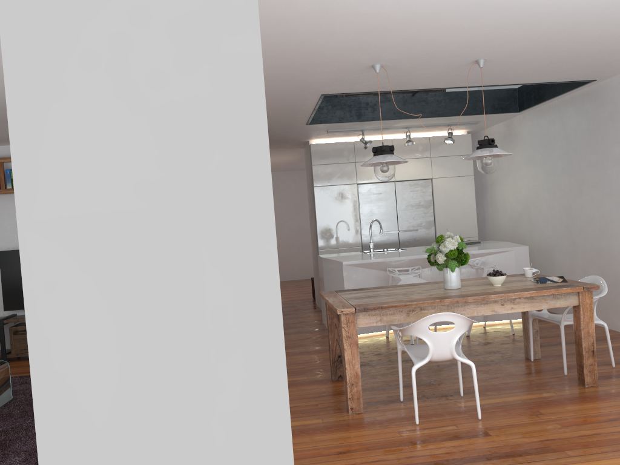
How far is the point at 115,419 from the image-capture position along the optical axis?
1.69 m

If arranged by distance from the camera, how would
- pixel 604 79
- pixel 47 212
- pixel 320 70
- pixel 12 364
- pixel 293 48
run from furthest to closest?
pixel 12 364, pixel 604 79, pixel 320 70, pixel 293 48, pixel 47 212

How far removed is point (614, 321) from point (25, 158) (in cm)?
559

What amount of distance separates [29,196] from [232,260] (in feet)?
2.13

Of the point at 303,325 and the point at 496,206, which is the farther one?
the point at 496,206

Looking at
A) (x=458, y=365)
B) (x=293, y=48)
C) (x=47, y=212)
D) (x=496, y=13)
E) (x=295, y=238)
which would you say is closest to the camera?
(x=47, y=212)

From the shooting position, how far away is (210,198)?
171 cm

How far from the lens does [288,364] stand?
5.11 m

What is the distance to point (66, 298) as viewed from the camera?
167cm

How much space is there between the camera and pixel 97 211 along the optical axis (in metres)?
1.68

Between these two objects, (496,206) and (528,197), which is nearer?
(528,197)

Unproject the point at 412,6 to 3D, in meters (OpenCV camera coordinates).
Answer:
(0.57, -1.27, 3.02)

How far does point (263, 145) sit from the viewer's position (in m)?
1.73

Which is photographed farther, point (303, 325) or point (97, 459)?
point (303, 325)

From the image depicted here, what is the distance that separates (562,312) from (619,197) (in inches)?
67.9

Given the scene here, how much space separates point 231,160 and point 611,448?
2.62 m

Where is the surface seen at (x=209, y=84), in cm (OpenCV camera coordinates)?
(-32, -47, 170)

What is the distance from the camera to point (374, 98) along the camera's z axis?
6.56 m

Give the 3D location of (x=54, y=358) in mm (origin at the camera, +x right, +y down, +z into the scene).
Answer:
(-793, 391, 1669)

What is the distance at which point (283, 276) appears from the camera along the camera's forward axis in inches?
485

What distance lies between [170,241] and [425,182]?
661 cm

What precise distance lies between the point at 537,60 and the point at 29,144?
13.1ft

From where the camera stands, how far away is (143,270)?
5.55ft
